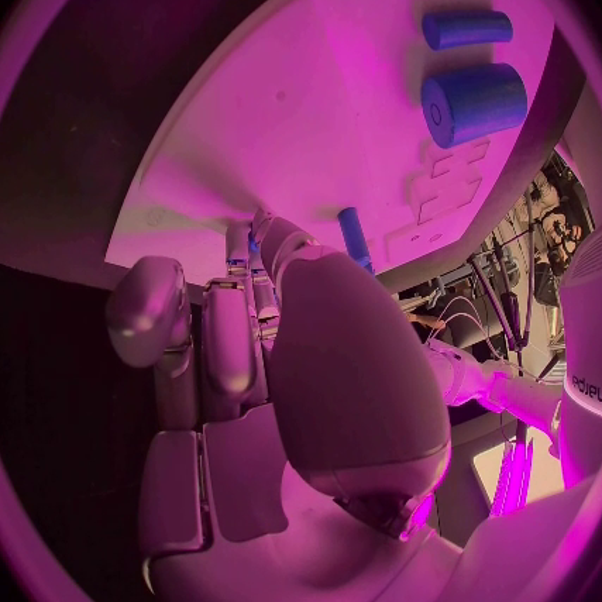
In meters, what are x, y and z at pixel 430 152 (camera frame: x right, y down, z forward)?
(0.102, -0.091, 0.110)

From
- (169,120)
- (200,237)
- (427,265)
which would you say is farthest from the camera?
(427,265)

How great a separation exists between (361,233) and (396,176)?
54 mm

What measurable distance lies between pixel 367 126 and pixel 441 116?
45mm

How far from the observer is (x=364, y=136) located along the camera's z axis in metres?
0.098

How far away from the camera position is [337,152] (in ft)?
0.350

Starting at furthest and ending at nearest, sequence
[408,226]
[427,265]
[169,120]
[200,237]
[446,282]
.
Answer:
[446,282] → [427,265] → [408,226] → [200,237] → [169,120]

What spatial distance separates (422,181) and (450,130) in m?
0.081

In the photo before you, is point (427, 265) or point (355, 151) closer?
point (355, 151)

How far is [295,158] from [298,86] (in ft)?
0.124

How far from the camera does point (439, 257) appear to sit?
1.282 ft

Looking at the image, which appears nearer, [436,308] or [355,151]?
[355,151]

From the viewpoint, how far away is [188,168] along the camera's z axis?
8.3cm

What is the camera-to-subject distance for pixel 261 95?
6.4 cm

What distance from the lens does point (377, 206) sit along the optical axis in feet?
0.545

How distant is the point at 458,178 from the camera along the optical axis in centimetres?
11.9

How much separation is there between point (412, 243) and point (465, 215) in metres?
0.099

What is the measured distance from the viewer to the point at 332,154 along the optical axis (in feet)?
0.350

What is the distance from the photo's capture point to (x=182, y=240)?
14.7 centimetres

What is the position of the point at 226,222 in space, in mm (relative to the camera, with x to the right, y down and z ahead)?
(-55, -46, 129)

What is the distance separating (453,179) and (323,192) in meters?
0.120

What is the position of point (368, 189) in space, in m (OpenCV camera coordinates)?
(0.058, -0.075, 0.143)

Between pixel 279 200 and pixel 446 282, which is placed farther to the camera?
pixel 446 282
